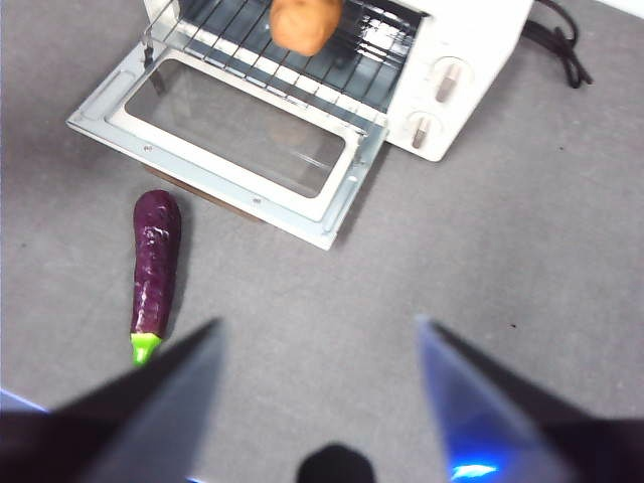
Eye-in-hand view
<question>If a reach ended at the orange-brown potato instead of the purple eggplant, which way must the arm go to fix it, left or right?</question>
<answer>left</answer>
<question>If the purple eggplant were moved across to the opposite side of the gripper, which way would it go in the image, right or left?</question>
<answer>right</answer>
